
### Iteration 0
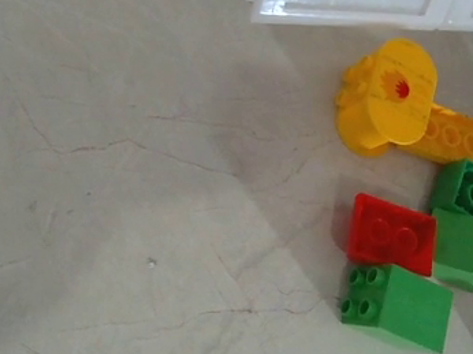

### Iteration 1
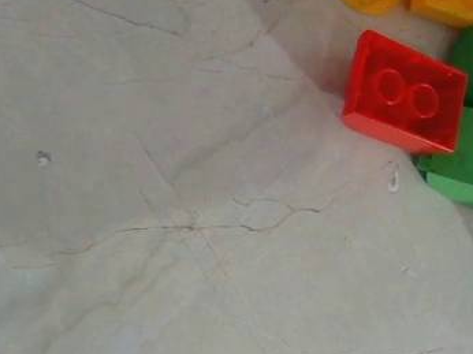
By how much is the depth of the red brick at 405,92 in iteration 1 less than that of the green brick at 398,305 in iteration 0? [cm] 5.7 cm
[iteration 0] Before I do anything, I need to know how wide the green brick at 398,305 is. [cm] 3.2 cm
